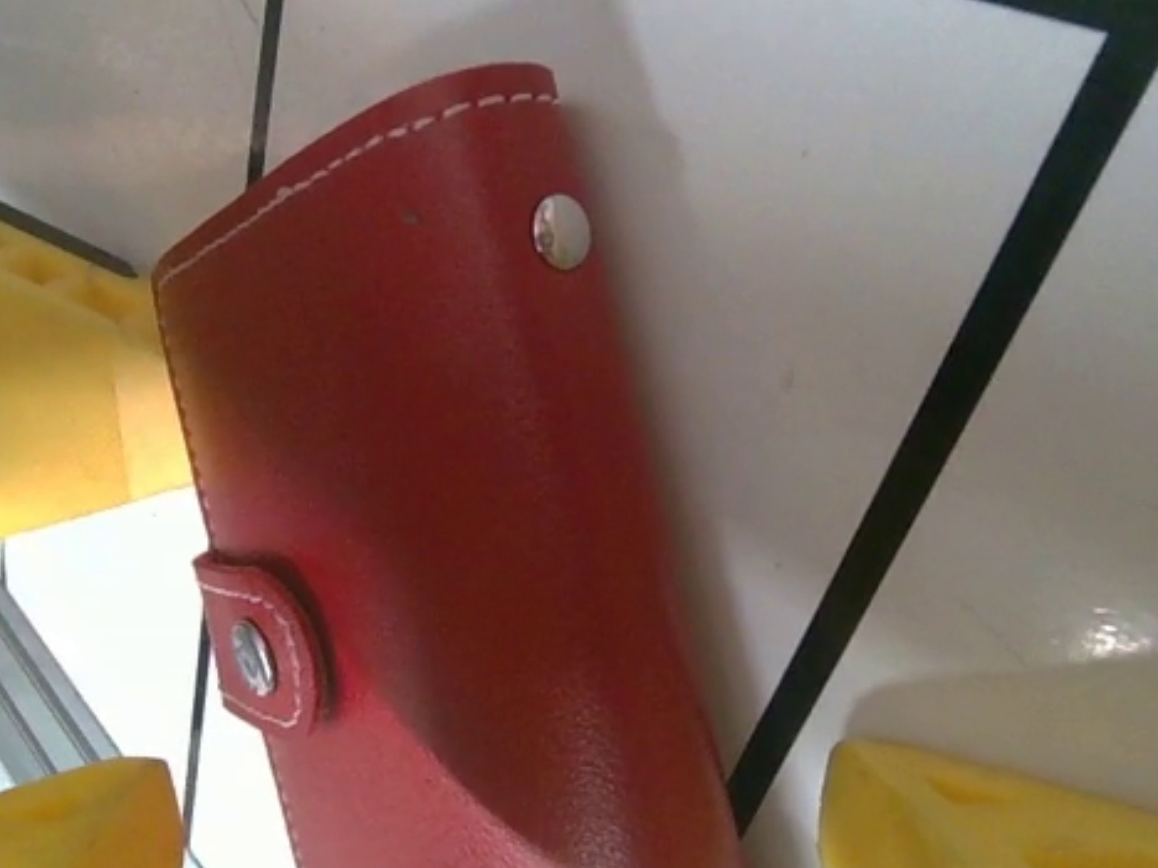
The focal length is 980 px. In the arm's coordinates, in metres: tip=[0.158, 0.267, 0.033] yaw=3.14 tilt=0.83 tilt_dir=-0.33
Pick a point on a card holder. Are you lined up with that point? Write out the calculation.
Card holder: pixel (451, 602)
Where the gripper would land if lowered straight down: (515, 789)
Error right in the picture ~ -0.008 m
Error up in the picture ~ 0.018 m
Picture right, in the arm's axes = (cos(yaw), sin(yaw)) = (cos(3.14), sin(3.14)) = (-1.000, 0.002)
Picture up, in the arm's axes = (-sin(yaw), cos(yaw)) = (-0.002, -1.000)
Move = error right * picture right + error up * picture up = -0.008 * (-1.000, 0.002) + 0.018 * (-0.002, -1.000) = (0.008, -0.018) m
Target = tip + move = (0.158, 0.267) + (0.008, -0.018) = (0.166, 0.249) m
Length of the move = sqrt(0.008**2 + (-0.018)**2) = 0.01970 m
Lined up (within 0.02 m)? 0.01970 < 0.02, so yes
